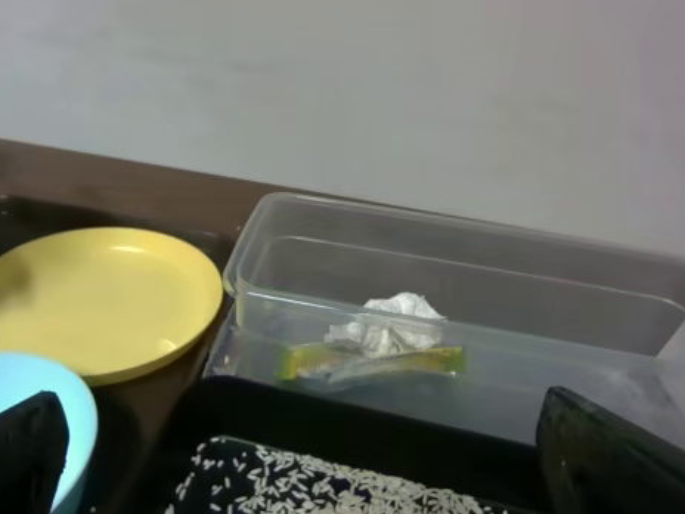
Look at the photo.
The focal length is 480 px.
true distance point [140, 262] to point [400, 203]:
34 cm
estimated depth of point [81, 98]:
58 cm
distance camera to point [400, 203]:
62 cm
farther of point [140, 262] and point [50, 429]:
point [140, 262]
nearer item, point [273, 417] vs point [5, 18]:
point [273, 417]
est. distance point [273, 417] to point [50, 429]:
19 cm
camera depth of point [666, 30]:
51 cm
